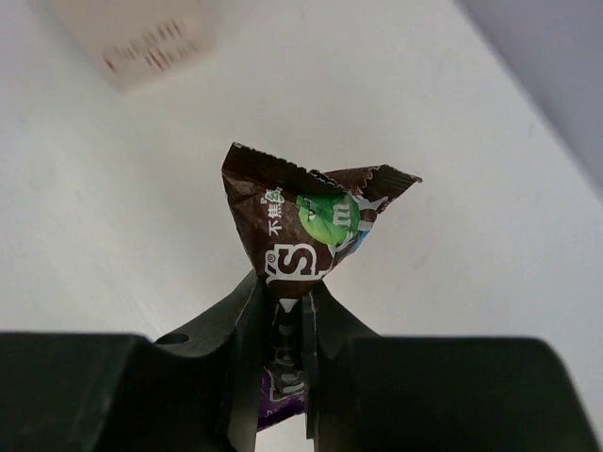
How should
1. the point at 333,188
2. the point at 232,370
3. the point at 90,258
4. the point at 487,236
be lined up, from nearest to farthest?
the point at 232,370, the point at 333,188, the point at 90,258, the point at 487,236

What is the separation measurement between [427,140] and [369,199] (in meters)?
0.328

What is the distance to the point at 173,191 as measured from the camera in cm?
37.8

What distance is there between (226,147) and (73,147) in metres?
0.157

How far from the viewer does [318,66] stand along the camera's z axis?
404 millimetres

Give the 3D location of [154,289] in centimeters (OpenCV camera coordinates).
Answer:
(-14.7, 5.8, 36.6)

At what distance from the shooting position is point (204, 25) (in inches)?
15.76

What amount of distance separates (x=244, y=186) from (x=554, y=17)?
0.437 metres

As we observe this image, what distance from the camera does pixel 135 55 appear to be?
1.282ft

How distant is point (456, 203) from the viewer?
39.7 centimetres

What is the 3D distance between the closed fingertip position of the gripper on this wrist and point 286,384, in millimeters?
47

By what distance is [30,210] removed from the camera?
366 mm

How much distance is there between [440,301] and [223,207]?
0.245 meters

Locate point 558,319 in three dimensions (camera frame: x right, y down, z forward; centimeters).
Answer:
(27.5, 9.4, 39.1)

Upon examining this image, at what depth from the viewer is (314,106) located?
398 millimetres

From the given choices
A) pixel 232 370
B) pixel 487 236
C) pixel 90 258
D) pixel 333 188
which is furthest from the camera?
pixel 487 236

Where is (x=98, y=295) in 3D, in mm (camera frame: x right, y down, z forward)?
(-201, 63, 362)

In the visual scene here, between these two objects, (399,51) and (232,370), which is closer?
(232,370)

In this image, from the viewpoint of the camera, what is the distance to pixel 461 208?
0.397 metres

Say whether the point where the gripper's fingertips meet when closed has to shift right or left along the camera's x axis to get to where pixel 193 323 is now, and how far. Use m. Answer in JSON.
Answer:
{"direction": "left", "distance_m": 0.019}

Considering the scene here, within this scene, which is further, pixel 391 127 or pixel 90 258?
pixel 391 127

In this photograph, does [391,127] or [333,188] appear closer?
[333,188]

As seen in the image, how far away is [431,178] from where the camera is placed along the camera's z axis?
0.398 m

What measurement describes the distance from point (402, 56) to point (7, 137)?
42.9 cm

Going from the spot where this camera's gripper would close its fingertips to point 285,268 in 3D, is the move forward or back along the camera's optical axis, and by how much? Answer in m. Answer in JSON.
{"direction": "back", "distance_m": 0.046}

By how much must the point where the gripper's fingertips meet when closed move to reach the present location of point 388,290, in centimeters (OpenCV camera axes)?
(9.6, 4.4, 23.2)

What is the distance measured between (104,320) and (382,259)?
286 mm
